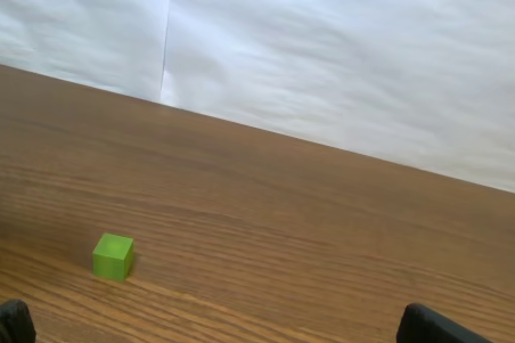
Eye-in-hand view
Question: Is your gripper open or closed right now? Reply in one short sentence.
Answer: My gripper is open, with its two fingers spread well apart.

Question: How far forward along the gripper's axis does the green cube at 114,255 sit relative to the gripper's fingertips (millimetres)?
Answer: about 176 millimeters

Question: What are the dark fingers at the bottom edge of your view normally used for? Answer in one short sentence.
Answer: They are normally used for grasping and holding objects.

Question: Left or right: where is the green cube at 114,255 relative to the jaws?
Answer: left

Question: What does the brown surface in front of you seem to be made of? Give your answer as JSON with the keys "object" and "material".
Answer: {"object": "brown surface", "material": "wood or wood-effect laminate"}

